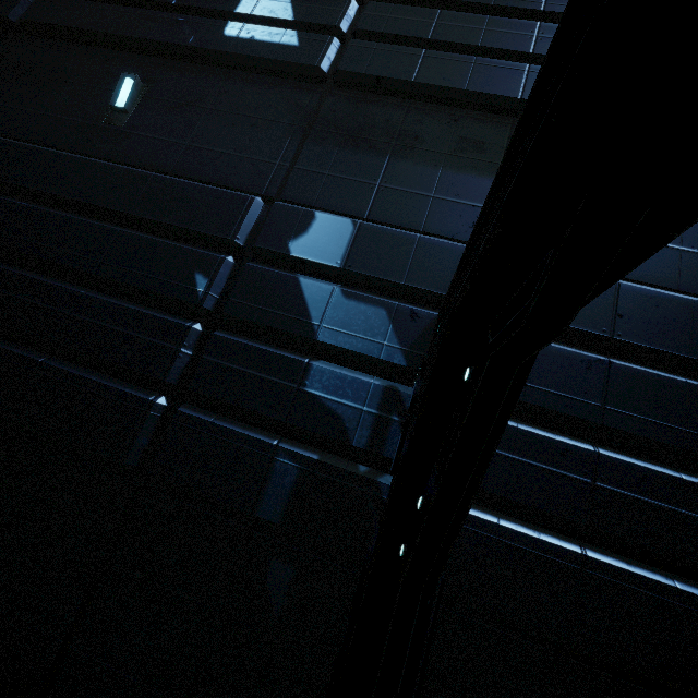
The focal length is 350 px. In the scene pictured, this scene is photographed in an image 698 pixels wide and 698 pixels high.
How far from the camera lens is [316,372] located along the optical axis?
3787 millimetres

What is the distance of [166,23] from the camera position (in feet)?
19.2

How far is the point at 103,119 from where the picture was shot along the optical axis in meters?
5.54

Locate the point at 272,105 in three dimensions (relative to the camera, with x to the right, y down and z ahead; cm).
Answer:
(-119, -376, 538)

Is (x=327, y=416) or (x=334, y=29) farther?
(x=334, y=29)

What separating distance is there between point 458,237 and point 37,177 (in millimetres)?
5946

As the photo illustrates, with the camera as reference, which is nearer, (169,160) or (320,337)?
(320,337)

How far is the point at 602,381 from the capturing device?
354cm

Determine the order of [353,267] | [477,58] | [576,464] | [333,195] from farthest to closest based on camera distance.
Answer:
[477,58], [333,195], [353,267], [576,464]

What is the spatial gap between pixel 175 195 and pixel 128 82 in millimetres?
2603

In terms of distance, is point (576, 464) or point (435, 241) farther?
point (435, 241)

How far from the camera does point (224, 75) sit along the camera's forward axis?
18.6 feet

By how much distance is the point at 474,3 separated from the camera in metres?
5.47

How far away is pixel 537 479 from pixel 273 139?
18.2 ft

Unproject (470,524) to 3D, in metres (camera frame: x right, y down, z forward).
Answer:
(1.13, 1.62, 3.23)

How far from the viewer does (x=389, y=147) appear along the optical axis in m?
4.96

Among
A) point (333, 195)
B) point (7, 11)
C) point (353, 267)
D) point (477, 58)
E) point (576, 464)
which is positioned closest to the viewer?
point (576, 464)

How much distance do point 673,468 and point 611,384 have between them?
916 millimetres

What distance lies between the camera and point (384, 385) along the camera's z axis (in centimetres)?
370

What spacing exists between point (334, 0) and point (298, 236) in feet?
14.9

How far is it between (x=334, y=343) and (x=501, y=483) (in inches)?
85.6

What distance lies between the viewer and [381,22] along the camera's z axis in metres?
5.48

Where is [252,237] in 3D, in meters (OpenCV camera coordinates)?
(-1.28, -1.48, 4.62)
